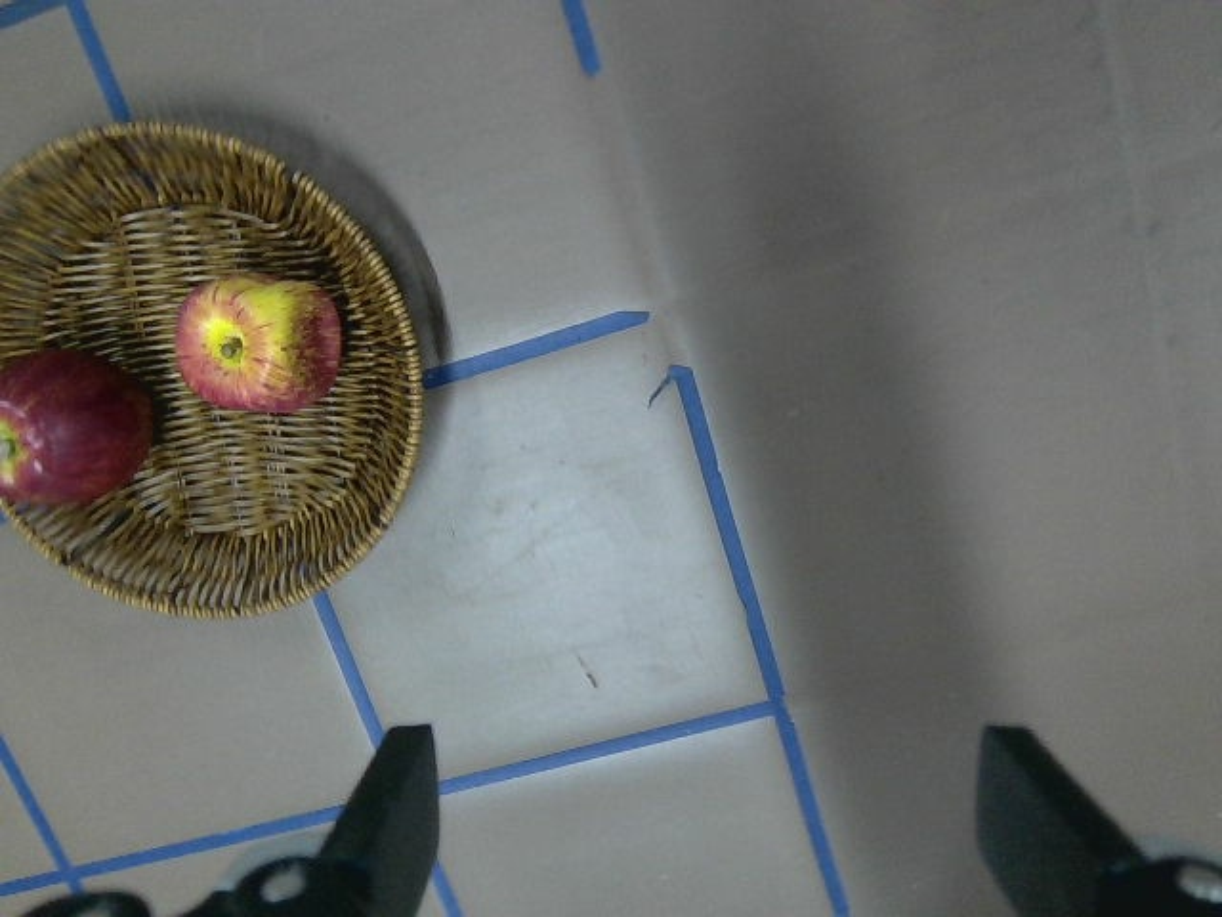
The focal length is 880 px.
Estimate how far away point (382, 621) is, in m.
0.512
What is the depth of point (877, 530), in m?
0.485
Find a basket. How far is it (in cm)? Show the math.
Location: (249, 511)
Endpoints: (211, 132), (211, 616)
Size in the image = 616 − 132 = 484 px
True size ≈ 24.5 cm
Depth = focal length × true size / size in the image = 880 × 24.5 / 484 = 44.5 cm
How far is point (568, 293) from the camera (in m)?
0.459
